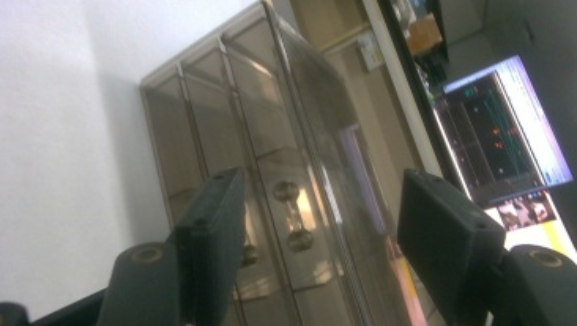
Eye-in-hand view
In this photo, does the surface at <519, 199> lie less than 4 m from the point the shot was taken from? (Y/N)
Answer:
Y
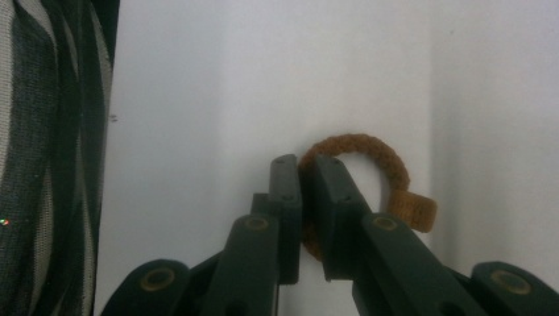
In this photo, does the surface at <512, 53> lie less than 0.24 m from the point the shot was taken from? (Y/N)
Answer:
Y
